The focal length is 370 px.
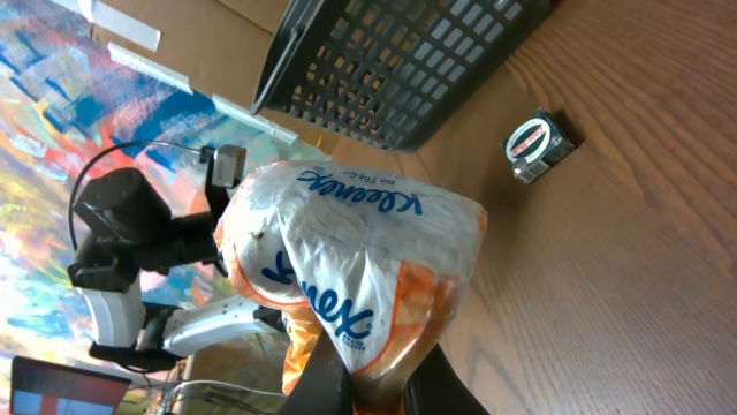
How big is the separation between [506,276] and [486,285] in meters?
0.03

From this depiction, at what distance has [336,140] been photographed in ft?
3.33

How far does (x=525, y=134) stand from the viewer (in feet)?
1.39

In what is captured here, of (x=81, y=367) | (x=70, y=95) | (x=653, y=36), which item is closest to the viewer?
(x=653, y=36)

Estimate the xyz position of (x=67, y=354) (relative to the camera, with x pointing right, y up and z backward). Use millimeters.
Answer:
(-1172, -584, -1456)

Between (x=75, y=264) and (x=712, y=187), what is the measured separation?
0.61 meters

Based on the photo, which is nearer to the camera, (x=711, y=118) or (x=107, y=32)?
(x=711, y=118)

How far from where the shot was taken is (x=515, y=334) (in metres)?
0.38

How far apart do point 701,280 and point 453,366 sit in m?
0.25

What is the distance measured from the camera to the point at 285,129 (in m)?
0.99

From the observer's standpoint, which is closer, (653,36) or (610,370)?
(610,370)

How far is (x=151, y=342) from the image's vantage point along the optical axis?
58.9 centimetres

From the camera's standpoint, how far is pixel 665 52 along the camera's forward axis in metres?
0.35

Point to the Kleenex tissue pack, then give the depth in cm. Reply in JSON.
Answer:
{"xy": [358, 265], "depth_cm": 6.7}

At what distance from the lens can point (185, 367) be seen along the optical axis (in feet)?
4.57

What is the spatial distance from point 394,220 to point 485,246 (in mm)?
405

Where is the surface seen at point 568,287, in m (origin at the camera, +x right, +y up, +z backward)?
(0.190, -0.077, -0.348)

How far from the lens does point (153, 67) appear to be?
0.84m
